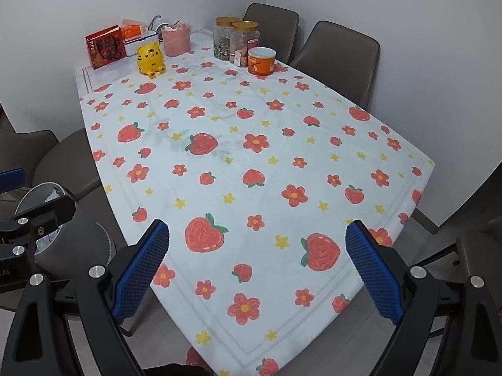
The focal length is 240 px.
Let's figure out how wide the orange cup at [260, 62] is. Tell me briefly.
4.0 inches, roughly.
